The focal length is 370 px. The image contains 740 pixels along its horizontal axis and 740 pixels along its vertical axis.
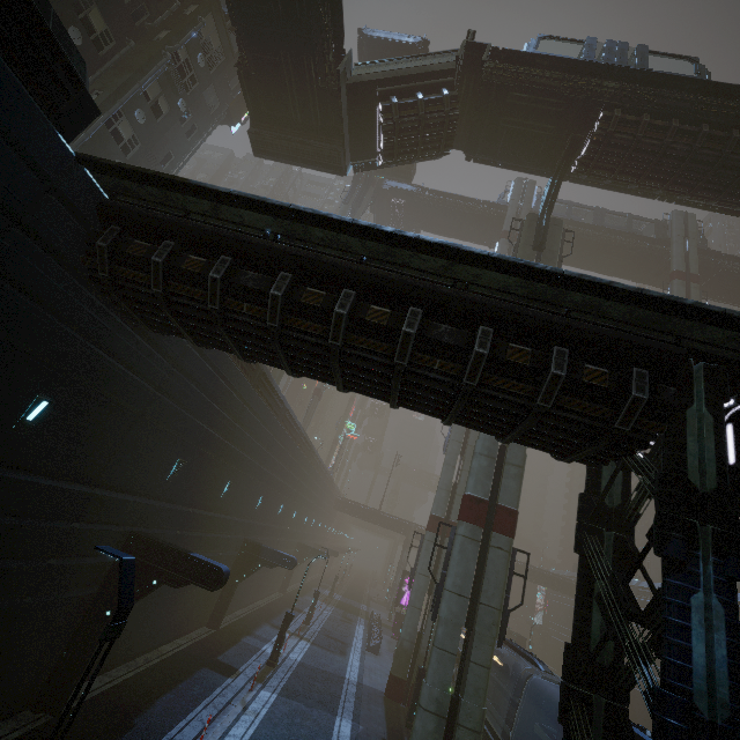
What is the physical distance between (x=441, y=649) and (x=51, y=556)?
12480 millimetres

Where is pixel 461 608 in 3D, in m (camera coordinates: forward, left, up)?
(13.55, -3.37, -8.74)

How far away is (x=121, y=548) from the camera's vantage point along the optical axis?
12188 millimetres

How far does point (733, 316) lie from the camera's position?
5.91 meters

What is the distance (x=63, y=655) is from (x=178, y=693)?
203 inches

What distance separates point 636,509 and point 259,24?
939 inches

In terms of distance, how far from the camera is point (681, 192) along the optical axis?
19531mm

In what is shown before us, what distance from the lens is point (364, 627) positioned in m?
36.6

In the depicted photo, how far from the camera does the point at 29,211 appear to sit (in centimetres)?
703

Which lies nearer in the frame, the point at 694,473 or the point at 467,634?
the point at 694,473

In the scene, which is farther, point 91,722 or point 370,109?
point 370,109

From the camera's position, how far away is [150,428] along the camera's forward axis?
1225 cm

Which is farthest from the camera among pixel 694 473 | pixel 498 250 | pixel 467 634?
pixel 498 250

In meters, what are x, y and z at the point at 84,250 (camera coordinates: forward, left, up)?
(8.16, 6.28, 2.64)

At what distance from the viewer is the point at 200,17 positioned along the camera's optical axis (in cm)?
2064

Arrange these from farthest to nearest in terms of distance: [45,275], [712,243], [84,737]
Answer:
[712,243]
[84,737]
[45,275]

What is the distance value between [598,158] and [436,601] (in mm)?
22333

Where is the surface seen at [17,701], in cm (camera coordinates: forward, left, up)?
(1026, 976, -918)

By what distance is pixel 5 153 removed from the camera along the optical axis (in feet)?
20.8

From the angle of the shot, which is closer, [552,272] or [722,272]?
[552,272]

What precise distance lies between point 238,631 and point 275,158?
29143mm

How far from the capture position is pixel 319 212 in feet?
22.5

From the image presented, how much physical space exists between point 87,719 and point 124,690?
7.04 feet
